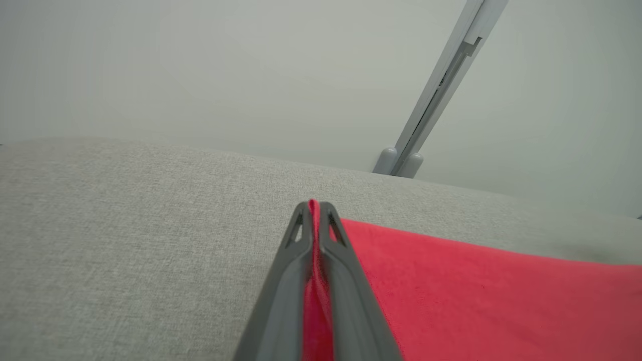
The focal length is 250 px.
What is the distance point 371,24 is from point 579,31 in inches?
16.07

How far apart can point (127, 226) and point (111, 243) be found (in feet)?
0.049

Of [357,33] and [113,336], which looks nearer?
[113,336]

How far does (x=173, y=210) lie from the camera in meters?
0.179

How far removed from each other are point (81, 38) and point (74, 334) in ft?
1.829

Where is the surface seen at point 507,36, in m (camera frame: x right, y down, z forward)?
(0.354, -0.297, 0.445)

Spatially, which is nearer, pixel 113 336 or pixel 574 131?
pixel 113 336

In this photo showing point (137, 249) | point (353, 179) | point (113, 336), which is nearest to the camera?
point (113, 336)

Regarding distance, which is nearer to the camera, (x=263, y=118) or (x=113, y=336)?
(x=113, y=336)

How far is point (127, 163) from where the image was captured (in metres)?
0.214

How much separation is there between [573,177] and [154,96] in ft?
3.649

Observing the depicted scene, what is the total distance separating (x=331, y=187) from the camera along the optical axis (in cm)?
24.5

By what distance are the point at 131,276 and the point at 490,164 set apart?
0.770 m

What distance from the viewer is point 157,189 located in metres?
0.192

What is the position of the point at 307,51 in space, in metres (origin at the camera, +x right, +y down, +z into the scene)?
(-0.027, -0.265, 0.455)

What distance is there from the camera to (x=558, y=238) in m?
0.264

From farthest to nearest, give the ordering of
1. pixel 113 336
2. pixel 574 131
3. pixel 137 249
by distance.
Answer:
pixel 574 131, pixel 137 249, pixel 113 336

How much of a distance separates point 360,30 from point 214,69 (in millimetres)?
285

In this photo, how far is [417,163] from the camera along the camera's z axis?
63.0 centimetres

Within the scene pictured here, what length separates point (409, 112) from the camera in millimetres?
548

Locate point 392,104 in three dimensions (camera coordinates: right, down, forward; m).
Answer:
(0.156, -0.194, 0.533)

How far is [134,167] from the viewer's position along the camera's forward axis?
0.210 meters

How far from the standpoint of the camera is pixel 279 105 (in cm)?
52.1
